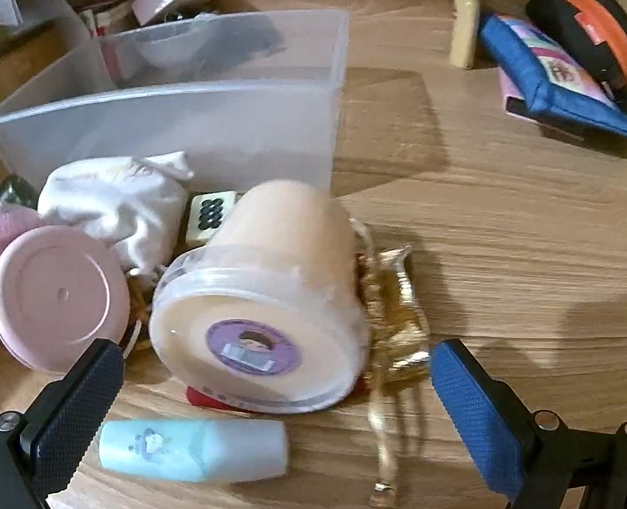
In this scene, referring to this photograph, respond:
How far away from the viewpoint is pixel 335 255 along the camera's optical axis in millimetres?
117

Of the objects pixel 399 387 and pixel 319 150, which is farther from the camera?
pixel 319 150

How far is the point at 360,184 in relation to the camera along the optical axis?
0.712ft

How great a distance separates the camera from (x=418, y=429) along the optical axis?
12.5cm

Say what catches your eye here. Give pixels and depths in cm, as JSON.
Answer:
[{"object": "pink lidded jar", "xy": [59, 304], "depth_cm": 11.2}, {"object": "light blue tube", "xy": [194, 451], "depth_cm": 10.6}, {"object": "gold ribbon", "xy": [395, 321], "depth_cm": 14.6}, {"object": "large cream tub", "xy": [265, 321], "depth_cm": 9.7}, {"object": "translucent organiser box", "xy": [189, 127], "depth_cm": 17.6}, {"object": "white cloth pouch", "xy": [118, 203], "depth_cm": 15.1}]

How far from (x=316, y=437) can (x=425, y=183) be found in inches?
6.27

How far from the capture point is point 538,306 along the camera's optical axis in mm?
155

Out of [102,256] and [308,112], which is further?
[308,112]

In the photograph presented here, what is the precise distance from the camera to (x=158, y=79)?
0.31 m

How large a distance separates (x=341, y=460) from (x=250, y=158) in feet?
0.51

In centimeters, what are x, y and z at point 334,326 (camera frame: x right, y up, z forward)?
(0.6, -1.9, 9.6)

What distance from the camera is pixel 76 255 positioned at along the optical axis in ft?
0.41

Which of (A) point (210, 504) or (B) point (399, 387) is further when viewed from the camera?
(B) point (399, 387)

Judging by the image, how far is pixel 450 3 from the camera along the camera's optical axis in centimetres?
32.2

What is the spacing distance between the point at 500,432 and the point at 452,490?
2.44 inches

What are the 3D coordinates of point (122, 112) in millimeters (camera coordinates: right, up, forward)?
(-103, 78, 169)

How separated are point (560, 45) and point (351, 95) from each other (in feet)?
0.70

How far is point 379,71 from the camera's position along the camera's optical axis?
330 millimetres
